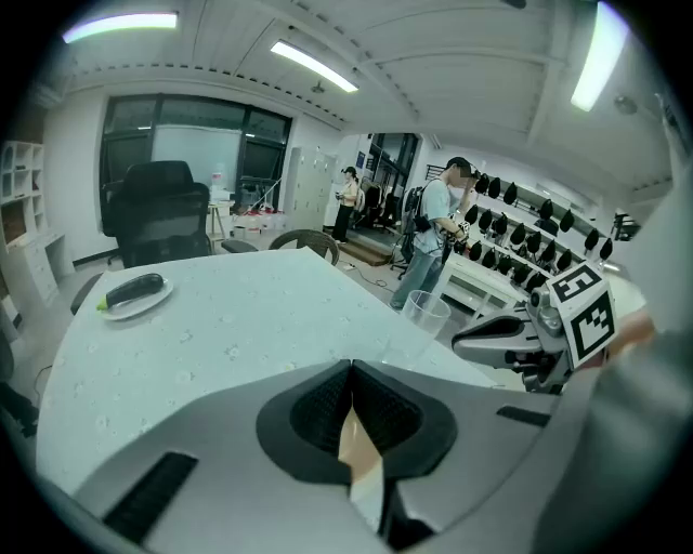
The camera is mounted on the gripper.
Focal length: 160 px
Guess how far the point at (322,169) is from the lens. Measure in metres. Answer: 2.910 metres
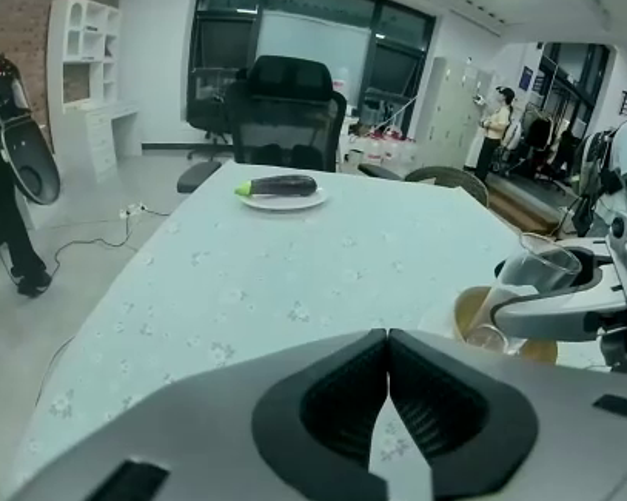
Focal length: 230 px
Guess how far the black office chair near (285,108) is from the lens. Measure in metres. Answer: 0.866 metres
